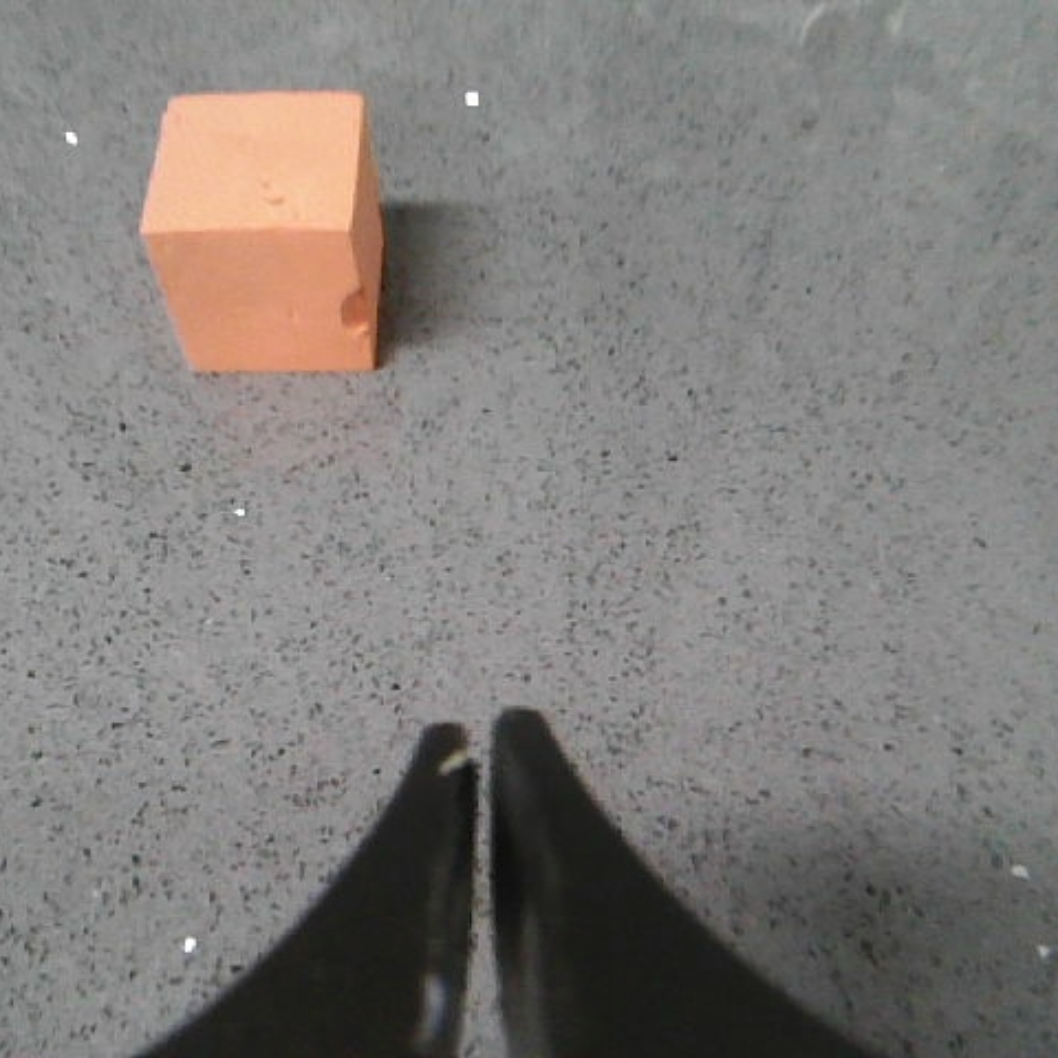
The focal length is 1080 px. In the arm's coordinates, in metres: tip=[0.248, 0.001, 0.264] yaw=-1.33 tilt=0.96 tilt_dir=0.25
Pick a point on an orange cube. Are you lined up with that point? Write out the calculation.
Orange cube: at (261, 214)
Going straight down, the gripper lands at: (527, 1037)
Gap right in the image: about -0.066 m
Gap up in the image: about 0.198 m
Image right, in the arm's axes = (cos(yaw), sin(yaw)) = (cos(-1.33), sin(-1.33)) = (0.238, -0.971)
Image up, in the arm's axes = (-sin(yaw), cos(yaw)) = (0.971, 0.238)
Move = gap right * image right + gap up * image up = -0.066 * (0.238, -0.971) + 0.198 * (0.971, 0.238) = (0.177, 0.111) m
Goal = tip + move = (0.248, 0.001) + (0.177, 0.111) = (0.425, 0.112) m
Length of the move = sqrt(0.177^2 + 0.111^2) = 0.209 m
Lined up (within 0.02 m)? 0.209 >= 0.02, so no
